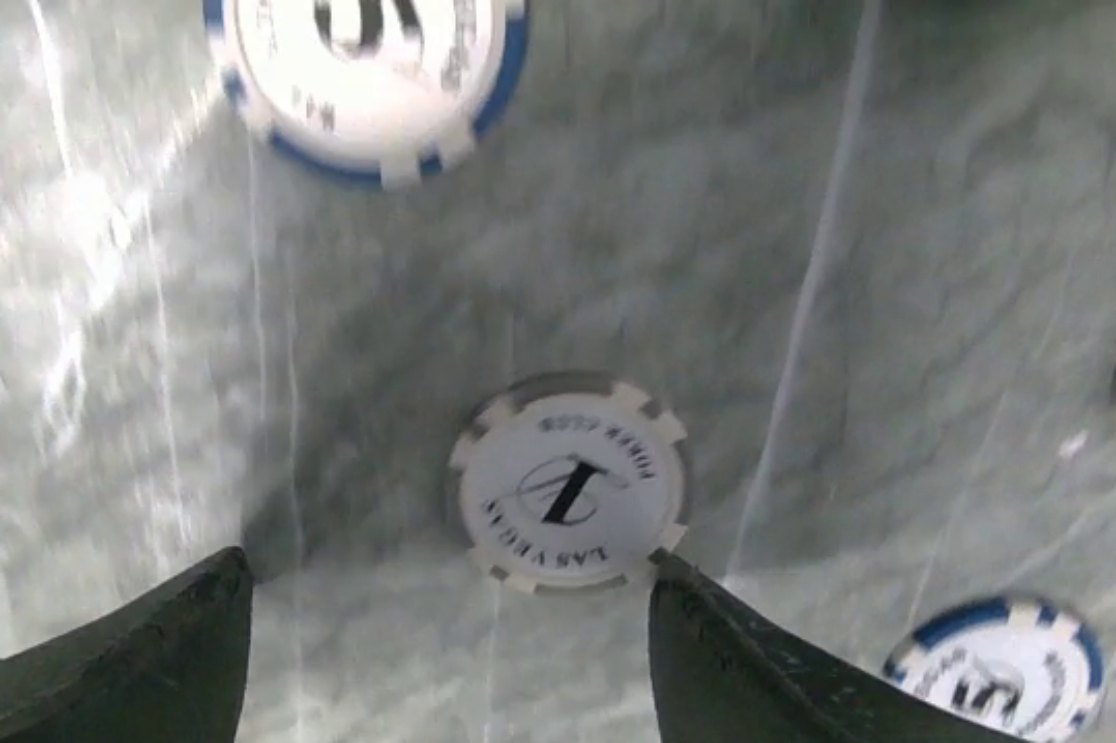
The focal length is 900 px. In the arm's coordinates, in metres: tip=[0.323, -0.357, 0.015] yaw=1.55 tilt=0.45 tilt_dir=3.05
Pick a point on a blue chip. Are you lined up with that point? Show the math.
Blue chip: pixel (1003, 663)
Where the gripper would land: (450, 560)
Error right in the picture: about 0.099 m
Error up in the picture: about -0.019 m
Picture right, in the arm's axes = (cos(yaw), sin(yaw)) = (cos(1.55), sin(1.55)) = (0.021, 1.000)
Picture up, in the arm's axes = (-sin(yaw), cos(yaw)) = (-1.000, 0.021)
Move = error right * picture right + error up * picture up = 0.099 * (0.021, 1.000) + (-0.019) * (-1.000, 0.021) = (0.021, 0.099) m
Target = tip + move = (0.323, -0.357) + (0.021, 0.099) = (0.344, -0.258) m
Distance to move = sqrt(0.021^2 + 0.099^2) = 0.101 m
Lined up (within 0.02 m)? 0.101 >= 0.02, so no
